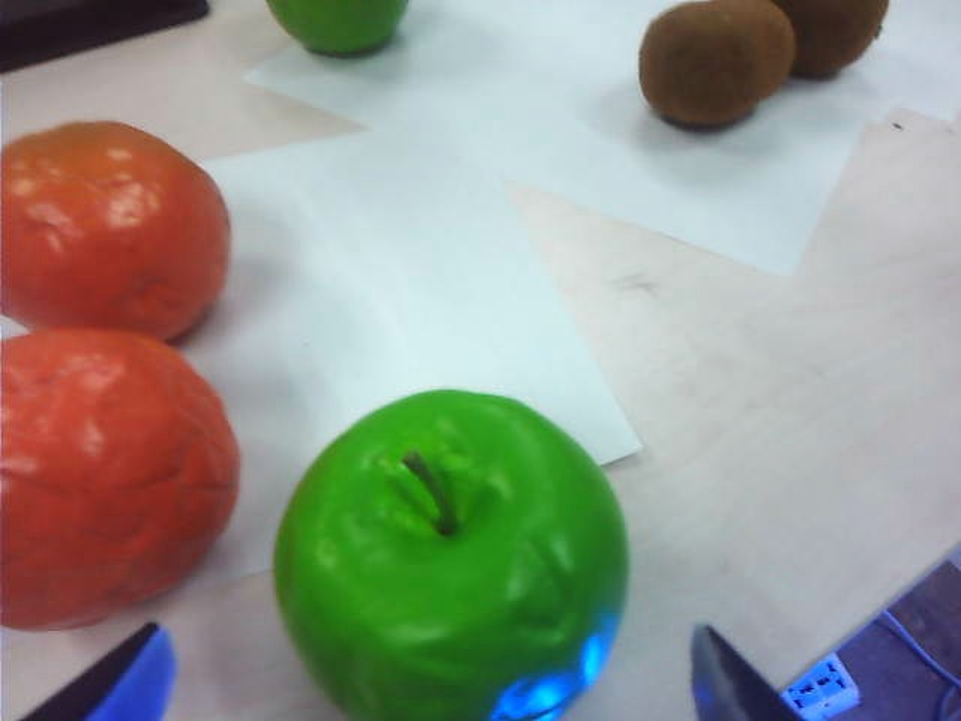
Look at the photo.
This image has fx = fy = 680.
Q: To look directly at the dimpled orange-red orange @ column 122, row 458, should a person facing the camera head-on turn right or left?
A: right
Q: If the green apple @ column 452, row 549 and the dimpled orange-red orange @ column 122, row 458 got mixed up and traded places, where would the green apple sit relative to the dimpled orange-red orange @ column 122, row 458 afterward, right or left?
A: left
